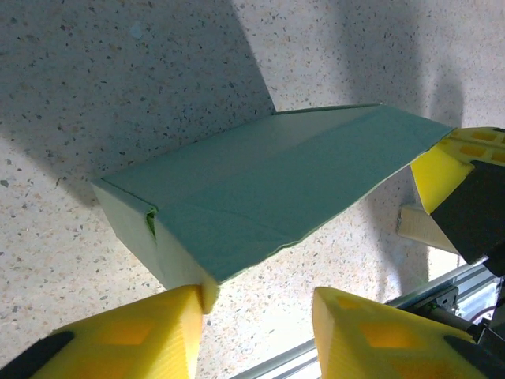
Gripper-to-paper box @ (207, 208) alignment offset, please. (in centimeters) Leave out the unit. Positive means left and down.
+1.7, -1.8
What distance along the pointing axis separates the jaws from the paper box? (in centimeters) Leave out the unit.
2.5
